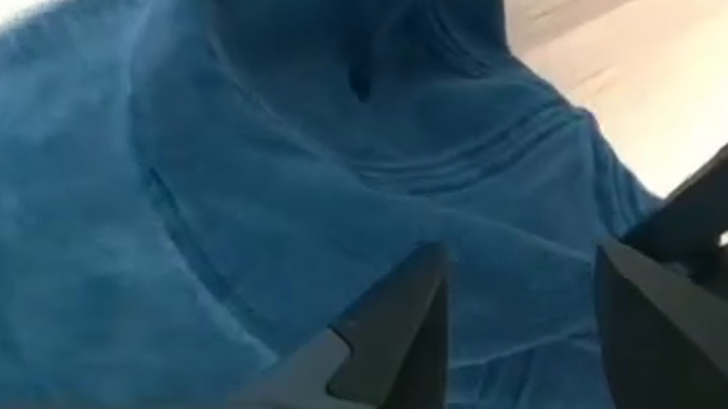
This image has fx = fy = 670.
Let me know whether the spot at pixel x=81, y=202 is farther from the camera than 10 centimetres.
=> yes
The spot at pixel x=604, y=57 closer than the spot at pixel x=399, y=304?
=> no
Q: distance between the spot at pixel x=69, y=262 and the spot at pixel x=81, y=202?
=> They're about 1.5 centimetres apart.
How far is the spot at pixel x=689, y=248 away from the spot at pixel x=604, y=57?
=> Around 12.1 centimetres, point to point.
Could you check which is nearer to the camera, the spot at pixel x=274, y=320 or the spot at pixel x=689, y=248?
=> It looks like the spot at pixel x=689, y=248 is nearer.
What depth would a depth sensor at the camera report for the spot at pixel x=328, y=270?
=> Its depth is about 16.7 centimetres.
How far away does the spot at pixel x=69, y=262 sit from the point where this was shot?
=> Depth: 17.3 centimetres.
